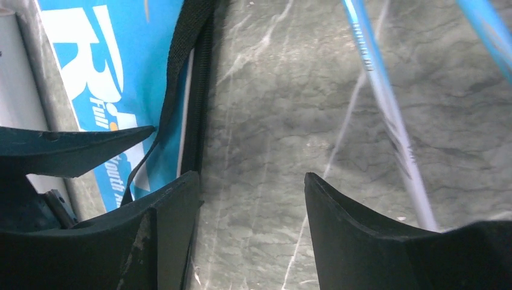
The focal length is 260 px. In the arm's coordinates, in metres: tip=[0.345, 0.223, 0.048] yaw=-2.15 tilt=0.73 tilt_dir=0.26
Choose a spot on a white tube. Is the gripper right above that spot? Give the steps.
White tube: at (22, 115)
Where the gripper would land: (282, 153)
Error right in the picture ≈ -0.355 m
Error up in the picture ≈ -0.022 m (measured parallel to the ground, though from here the point appears above the landing spot)
Picture right, in the arm's axes = (cos(yaw), sin(yaw)) = (cos(-2.15), sin(-2.15)) = (-0.547, -0.837)
Picture up, in the arm's axes = (-sin(yaw), cos(yaw)) = (0.837, -0.547)
Move = error right * picture right + error up * picture up = -0.355 * (-0.547, -0.837) + (-0.022) * (0.837, -0.547) = (0.176, 0.309) m
Target = tip + move = (0.345, 0.223) + (0.176, 0.309) = (0.521, 0.532) m
Distance to move = sqrt(0.176^2 + 0.309^2) = 0.356 m
Lined up (within 0.02 m)? 0.356 >= 0.02, so no
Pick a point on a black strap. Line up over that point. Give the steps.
Black strap: at (178, 49)
Where the gripper would land: (282, 153)
Error right in the picture ≈ -0.066 m
Error up in the picture ≈ 0.064 m
Picture right, in the arm's axes = (cos(yaw), sin(yaw)) = (cos(-2.15), sin(-2.15)) = (-0.547, -0.837)
Picture up, in the arm's axes = (-sin(yaw), cos(yaw)) = (0.837, -0.547)
Move = error right * picture right + error up * picture up = -0.066 * (-0.547, -0.837) + 0.064 * (0.837, -0.547) = (0.090, 0.020) m
Target = tip + move = (0.345, 0.223) + (0.090, 0.020) = (0.435, 0.243) m
Distance to move = sqrt(0.090^2 + 0.020^2) = 0.092 m
Lined up already (within 0.02 m)? 0.092 >= 0.02, so no
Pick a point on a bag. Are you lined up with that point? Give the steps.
Bag: at (111, 36)
Where the gripper would land: (282, 153)
Error right in the picture ≈ -0.149 m
Error up in the picture ≈ 0.072 m
Picture right, in the arm's axes = (cos(yaw), sin(yaw)) = (cos(-2.15), sin(-2.15)) = (-0.547, -0.837)
Picture up, in the arm's axes = (-sin(yaw), cos(yaw)) = (0.837, -0.547)
Move = error right * picture right + error up * picture up = -0.149 * (-0.547, -0.837) + 0.072 * (0.837, -0.547) = (0.142, 0.085) m
Target = tip + move = (0.345, 0.223) + (0.142, 0.085) = (0.487, 0.308) m
Distance to move = sqrt(0.142^2 + 0.085^2) = 0.165 m
Lined up (within 0.02 m)? 0.165 >= 0.02, so no
